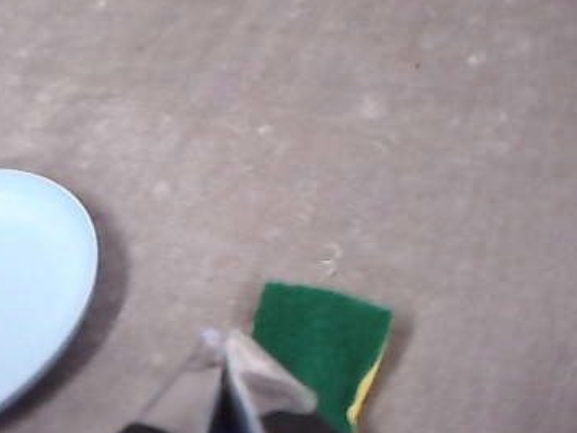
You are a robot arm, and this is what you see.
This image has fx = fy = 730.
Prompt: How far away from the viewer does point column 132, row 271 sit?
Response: 0.439 meters

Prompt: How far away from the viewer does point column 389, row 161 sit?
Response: 0.482 meters

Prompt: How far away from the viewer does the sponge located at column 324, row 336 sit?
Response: 0.356 meters

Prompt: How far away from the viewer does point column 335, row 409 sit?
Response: 0.340 meters

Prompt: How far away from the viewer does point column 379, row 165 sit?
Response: 0.480 meters

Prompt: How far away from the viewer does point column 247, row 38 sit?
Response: 0.594 meters

